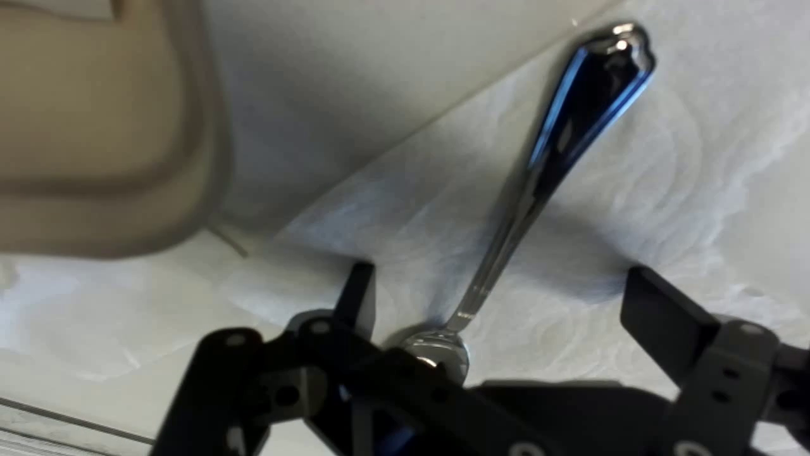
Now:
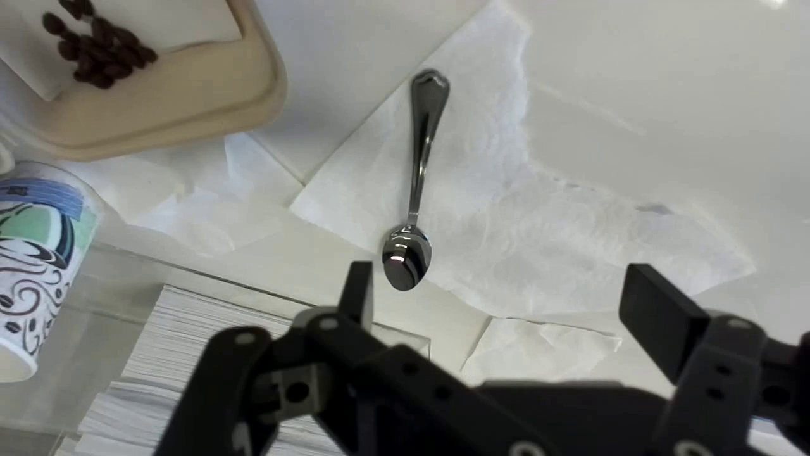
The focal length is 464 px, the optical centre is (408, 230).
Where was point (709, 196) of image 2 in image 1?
hidden
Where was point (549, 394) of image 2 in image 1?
on the gripper
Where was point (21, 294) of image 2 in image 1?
out of view
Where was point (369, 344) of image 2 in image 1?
on the gripper
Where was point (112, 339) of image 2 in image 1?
out of view
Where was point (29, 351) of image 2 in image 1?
out of view
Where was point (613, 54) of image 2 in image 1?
[773, 220]
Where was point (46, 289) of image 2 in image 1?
out of view
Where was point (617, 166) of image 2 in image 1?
hidden
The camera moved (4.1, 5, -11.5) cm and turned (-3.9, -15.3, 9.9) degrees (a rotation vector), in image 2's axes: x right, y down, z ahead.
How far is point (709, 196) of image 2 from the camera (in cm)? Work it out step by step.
Same point in image 1: hidden, so can't triangulate
Depth: about 28.2 cm
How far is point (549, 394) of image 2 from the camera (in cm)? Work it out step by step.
Same point in image 1: it moves with the camera, so can't triangulate
Depth: about 9.3 cm
